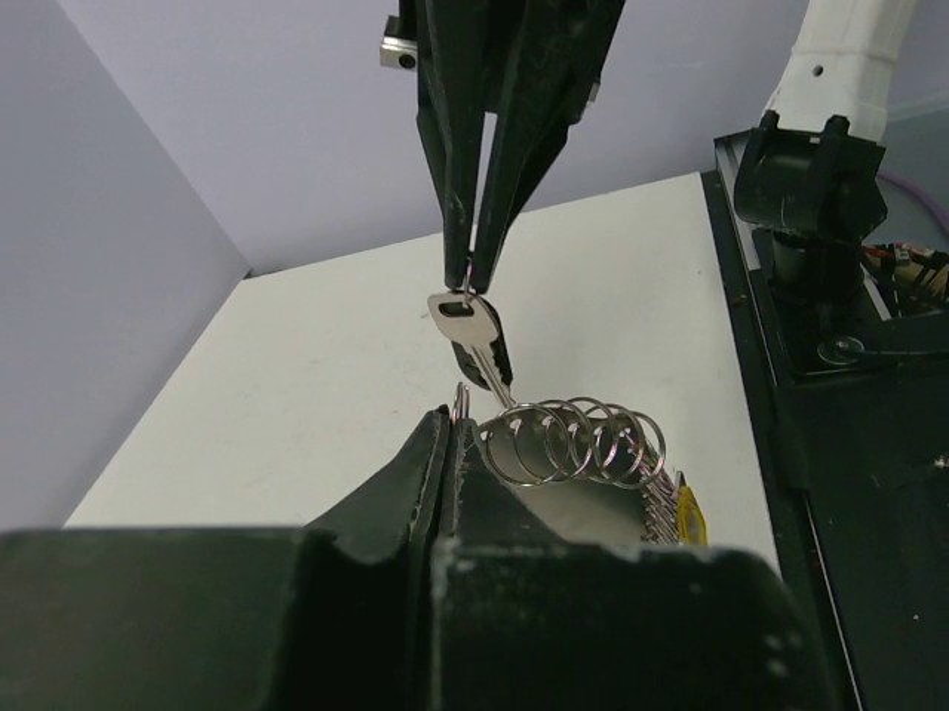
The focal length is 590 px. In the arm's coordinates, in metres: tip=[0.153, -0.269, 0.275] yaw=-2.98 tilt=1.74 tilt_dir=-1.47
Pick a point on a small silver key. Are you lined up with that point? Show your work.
Small silver key: pixel (463, 317)
Where the gripper would land if lowered straight down: below the picture
Gap right in the picture ≈ 0.002 m
Gap up in the picture ≈ 0.049 m
Picture right, in the arm's axes = (cos(yaw), sin(yaw)) = (cos(-2.98), sin(-2.98)) = (-0.987, -0.161)
Picture up, in the arm's axes = (-sin(yaw), cos(yaw)) = (0.161, -0.987)
Move = gap right * picture right + gap up * picture up = 0.002 * (-0.987, -0.161) + 0.049 * (0.161, -0.987) = (0.006, -0.049) m
New position = tip + move = (0.153, -0.269) + (0.006, -0.049) = (0.159, -0.318) m
Distance to move = sqrt(0.006^2 + (-0.049)^2) = 0.049 m
Lined up (within 0.02 m)? 0.049 >= 0.02, so no
